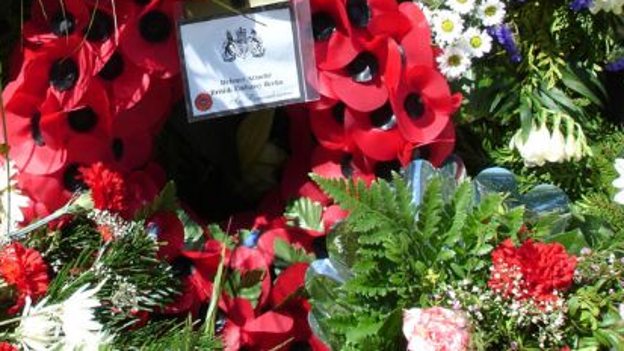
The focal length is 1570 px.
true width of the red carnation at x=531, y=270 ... 0.07 meters
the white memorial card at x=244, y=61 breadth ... 0.11 meters
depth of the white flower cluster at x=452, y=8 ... 1.55 meters
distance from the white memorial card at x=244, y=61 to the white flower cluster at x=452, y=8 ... 0.23 meters
